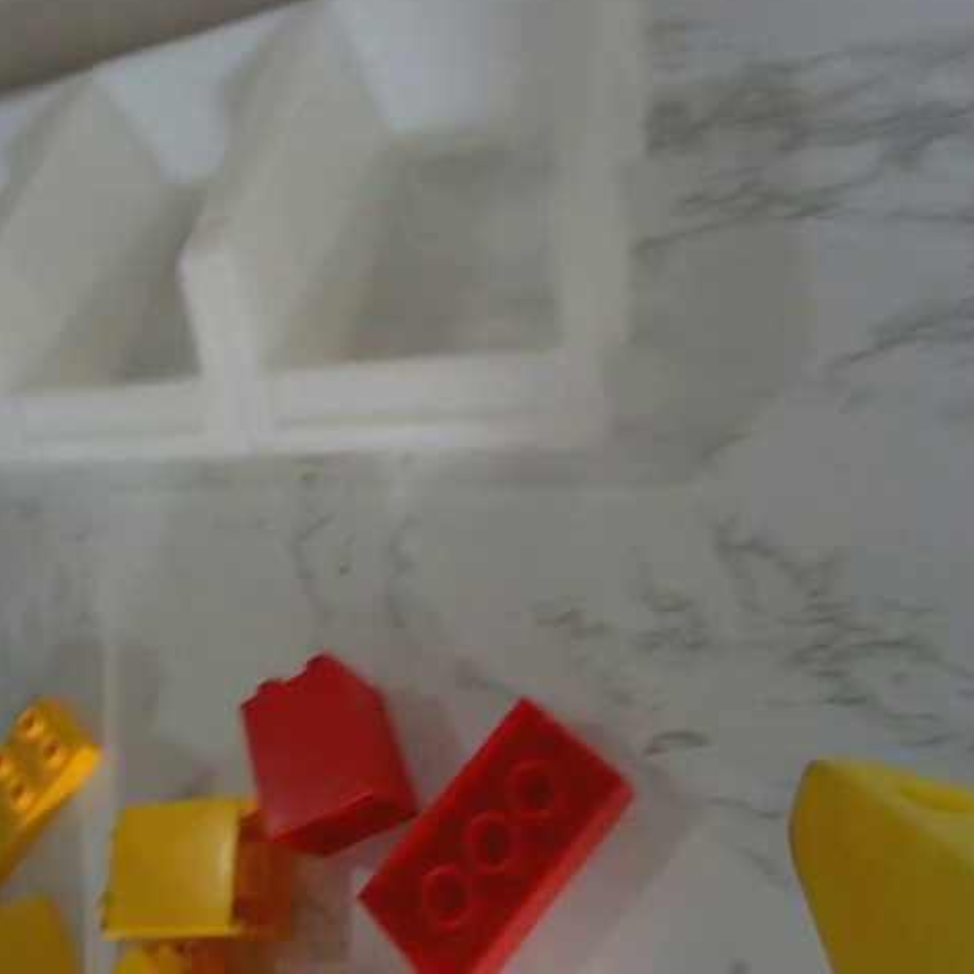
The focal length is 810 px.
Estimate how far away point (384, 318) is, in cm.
32.0
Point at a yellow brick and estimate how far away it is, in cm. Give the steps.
Pixel: (186, 870)
Opposite edges: (110, 872), (295, 867)
Span in the image = √((295 - 110)² + (872 - 867)²) = 185 px
True span ≈ 4.9 cm
Depth = focal length · true span / span in the image = 810 · 4.9 / 185 = 21.5 cm
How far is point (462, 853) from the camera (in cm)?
19.2
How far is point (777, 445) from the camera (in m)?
0.234
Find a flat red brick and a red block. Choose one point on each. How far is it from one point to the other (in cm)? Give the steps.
Flat red brick: at (497, 835), depth ≈ 19.3 cm
Red block: at (330, 754), depth ≈ 20.5 cm
Difference across the image ≈ 4.3 cm
Depth difference = 20.5 - 19.3 = 1.2 cm
Total distance = √(difference across the image² + depth difference²) = √(4.3² + 1.2²) = 4.5 cm
